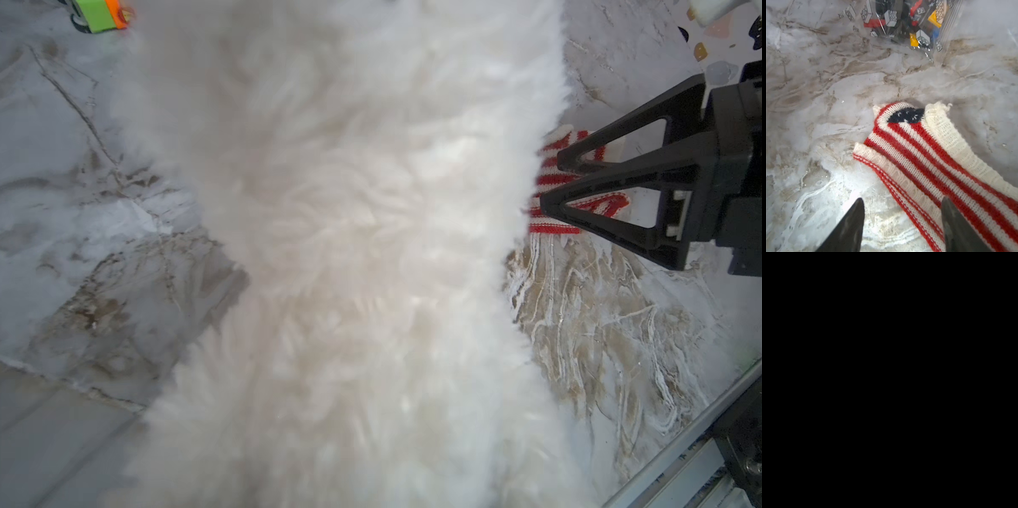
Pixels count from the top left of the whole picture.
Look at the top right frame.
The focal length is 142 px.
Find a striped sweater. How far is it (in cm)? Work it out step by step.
Location: (933, 153)
Edges: (924, 238), (989, 167)
Apparent span = sqrt((989 - 924)^2 + (238 - 167)^2) = 96 px
Real span ≈ 8.4 cm
Depth = focal length * real span / apparent span = 142 * 8.4 / 96 = 12.4 cm
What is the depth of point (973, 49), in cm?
15.9
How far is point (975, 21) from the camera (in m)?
0.164
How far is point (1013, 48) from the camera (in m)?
0.152
